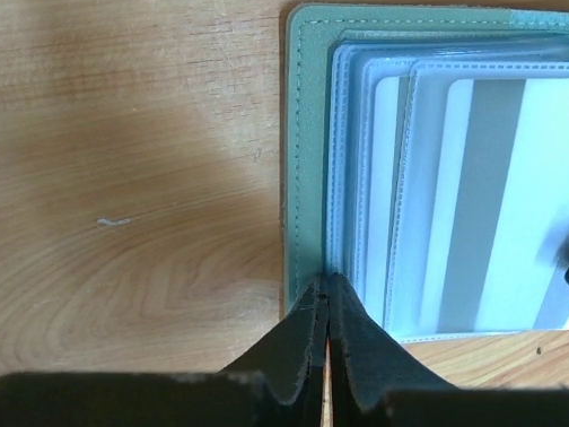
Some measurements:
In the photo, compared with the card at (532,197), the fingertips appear lower.
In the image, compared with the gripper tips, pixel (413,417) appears lower.
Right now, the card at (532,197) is 0.064 m from the gripper tips.
